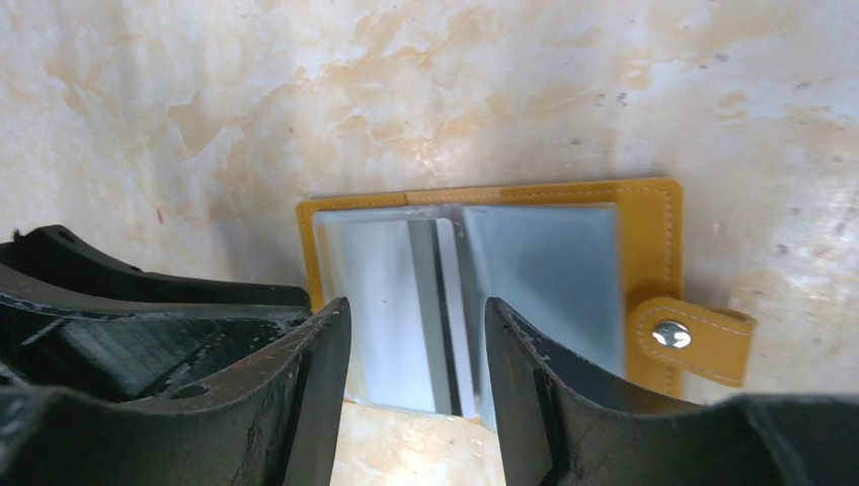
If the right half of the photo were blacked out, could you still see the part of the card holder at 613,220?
no
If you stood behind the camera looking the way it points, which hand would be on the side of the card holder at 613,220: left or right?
right
